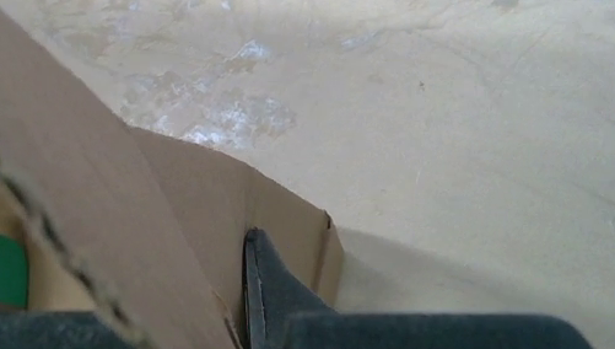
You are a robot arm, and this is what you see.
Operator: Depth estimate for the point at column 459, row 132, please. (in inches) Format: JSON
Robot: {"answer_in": 12.5}
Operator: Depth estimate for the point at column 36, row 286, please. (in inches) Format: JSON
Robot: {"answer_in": 12.4}
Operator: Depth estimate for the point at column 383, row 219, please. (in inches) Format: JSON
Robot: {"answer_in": 12.1}
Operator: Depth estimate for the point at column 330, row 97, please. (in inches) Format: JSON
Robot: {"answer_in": 13.3}
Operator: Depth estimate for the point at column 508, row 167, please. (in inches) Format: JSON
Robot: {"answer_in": 12.1}
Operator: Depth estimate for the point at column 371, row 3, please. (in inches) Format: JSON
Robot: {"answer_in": 14.0}
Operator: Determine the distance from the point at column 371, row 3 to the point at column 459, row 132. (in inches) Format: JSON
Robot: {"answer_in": 4.2}
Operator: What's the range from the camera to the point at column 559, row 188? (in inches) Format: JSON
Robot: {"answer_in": 11.8}
